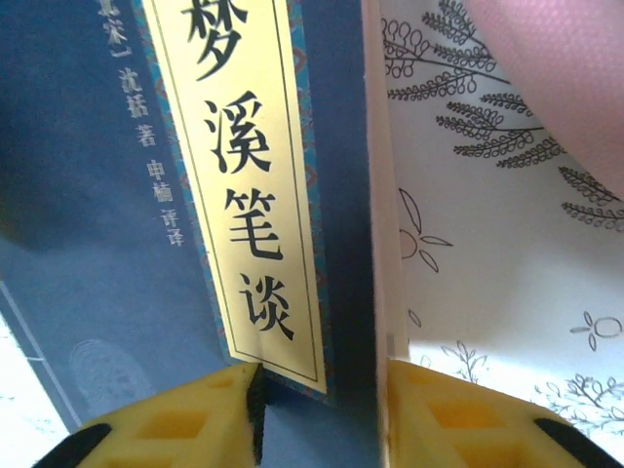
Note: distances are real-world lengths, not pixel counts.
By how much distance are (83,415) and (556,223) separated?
0.16 m

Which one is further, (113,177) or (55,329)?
(55,329)

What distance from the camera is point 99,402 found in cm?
13.1

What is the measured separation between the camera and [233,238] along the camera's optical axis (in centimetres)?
8.5

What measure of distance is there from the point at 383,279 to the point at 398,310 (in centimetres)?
1.0

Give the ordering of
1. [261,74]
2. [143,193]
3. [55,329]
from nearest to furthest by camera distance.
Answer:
[261,74] < [143,193] < [55,329]

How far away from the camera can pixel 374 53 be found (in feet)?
0.24

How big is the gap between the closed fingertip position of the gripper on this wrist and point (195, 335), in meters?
0.04

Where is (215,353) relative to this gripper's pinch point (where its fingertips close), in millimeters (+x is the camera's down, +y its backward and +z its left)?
(-4, -8, 28)

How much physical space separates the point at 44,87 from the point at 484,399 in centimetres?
11.8

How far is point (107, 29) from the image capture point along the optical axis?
3.09 inches

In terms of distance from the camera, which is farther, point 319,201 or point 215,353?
point 215,353

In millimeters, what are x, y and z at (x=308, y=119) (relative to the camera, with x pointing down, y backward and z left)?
(-21, -68, 1)

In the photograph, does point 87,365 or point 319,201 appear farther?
point 87,365

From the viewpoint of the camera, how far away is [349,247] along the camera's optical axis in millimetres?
73

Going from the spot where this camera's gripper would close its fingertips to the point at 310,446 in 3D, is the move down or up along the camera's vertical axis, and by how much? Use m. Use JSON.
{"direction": "down", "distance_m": 0.019}

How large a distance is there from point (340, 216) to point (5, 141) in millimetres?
94

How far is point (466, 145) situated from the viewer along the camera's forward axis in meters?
0.08

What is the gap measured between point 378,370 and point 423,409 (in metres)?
0.01

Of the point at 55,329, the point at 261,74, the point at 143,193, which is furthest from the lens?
the point at 55,329

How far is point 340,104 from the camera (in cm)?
6.5

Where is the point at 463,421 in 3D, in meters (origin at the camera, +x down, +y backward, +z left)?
(0.036, -0.072, -0.028)

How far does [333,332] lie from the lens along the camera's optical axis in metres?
0.08

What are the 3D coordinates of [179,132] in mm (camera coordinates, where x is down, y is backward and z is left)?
(-22, -81, 29)

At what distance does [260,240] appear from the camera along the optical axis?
82 mm

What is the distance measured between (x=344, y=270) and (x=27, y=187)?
9.2cm

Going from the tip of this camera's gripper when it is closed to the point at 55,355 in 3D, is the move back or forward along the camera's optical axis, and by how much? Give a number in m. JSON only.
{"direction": "forward", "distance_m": 0.036}
